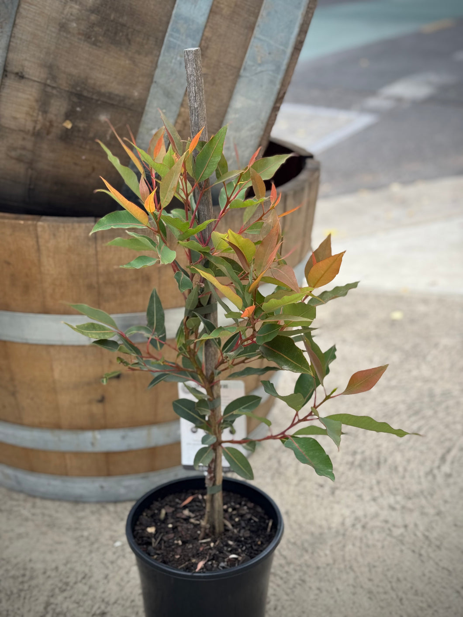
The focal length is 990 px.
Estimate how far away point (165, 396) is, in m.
1.589
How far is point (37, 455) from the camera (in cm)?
164.3
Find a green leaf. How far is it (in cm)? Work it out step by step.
Position in the image: (367, 424)
Edges: (320, 418), (416, 434)
Span in pixels = √((416 - 320)² + (434 - 418)²) = 97 px
Actual span ≈ 11.2 cm
Depth = focal length · actual span / span in pixels = 990 · 11.2 / 97 = 114.3 cm
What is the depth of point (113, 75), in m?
1.458
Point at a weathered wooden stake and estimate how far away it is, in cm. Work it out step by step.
Position in the image: (209, 346)
Edges: (198, 47), (216, 532)
Span in pixels = √((216 - 198)² + (532 - 47)²) = 485 px
Actual span ≈ 58.6 cm
Depth = focal length · actual span / span in pixels = 990 · 58.6 / 485 = 119.6 cm
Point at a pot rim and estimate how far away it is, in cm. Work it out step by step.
Position in the image: (204, 574)
Edges: (126, 537), (283, 529)
Span in pixels = √((283 - 126)² + (537 - 529)²) = 157 px
Actual span ≈ 20.7 cm
Depth = focal length · actual span / span in pixels = 990 · 20.7 / 157 = 130.5 cm
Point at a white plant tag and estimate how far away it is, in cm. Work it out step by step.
Position in the image: (198, 434)
Edges: (184, 466), (237, 379)
Span in pixels = √((237 - 184)² + (466 - 379)²) = 102 px
Actual span ≈ 15.3 cm
Depth = focal length · actual span / span in pixels = 990 · 15.3 / 102 = 148.5 cm
